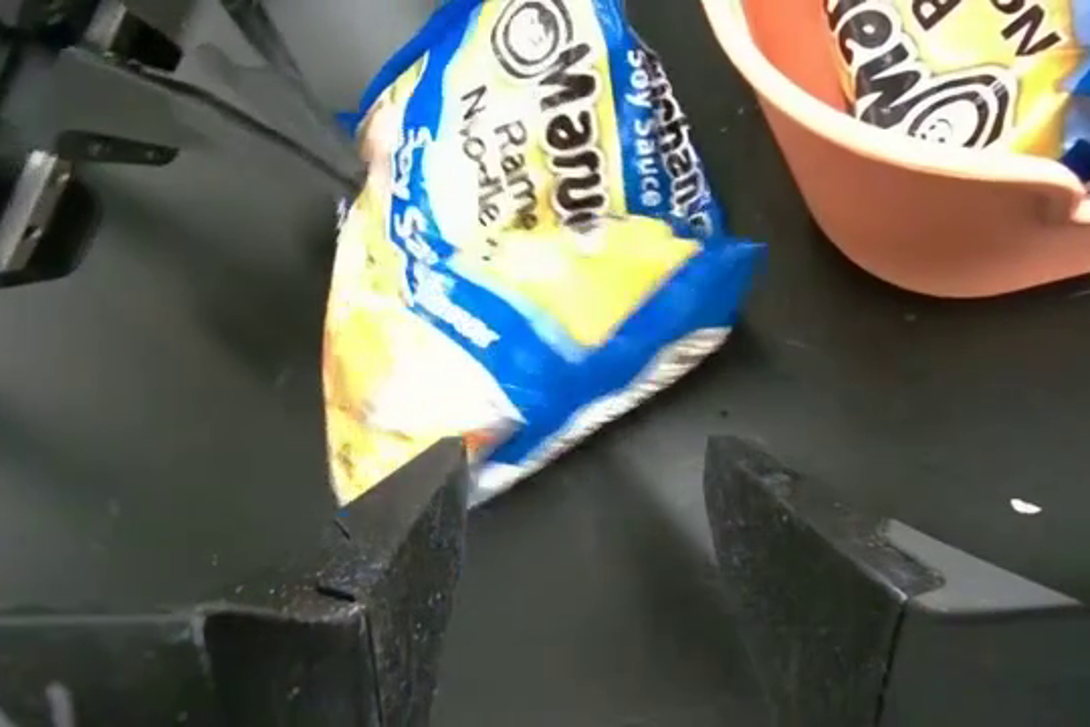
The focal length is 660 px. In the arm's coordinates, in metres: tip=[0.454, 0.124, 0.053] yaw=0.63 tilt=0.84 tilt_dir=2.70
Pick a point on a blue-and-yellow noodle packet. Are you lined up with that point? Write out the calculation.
Blue-and-yellow noodle packet: pixel (539, 271)
Where the gripper would land if lowered vertically: (685, 507)
Error right in the picture: about -0.019 m
Error up in the picture: about 0.049 m
Picture right, in the arm's axes = (cos(yaw), sin(yaw)) = (cos(0.63), sin(0.63)) = (0.808, 0.589)
Picture up, in the arm's axes = (-sin(yaw), cos(yaw)) = (-0.589, 0.808)
Move = error right * picture right + error up * picture up = -0.019 * (0.808, 0.589) + 0.049 * (-0.589, 0.808) = (-0.044, 0.028) m
Goal = tip + move = (0.454, 0.124) + (-0.044, 0.028) = (0.410, 0.152) m
Distance to move = sqrt((-0.044)^2 + 0.028^2) = 0.052 m
Lined up (within 0.02 m)? 0.052 >= 0.02, so no
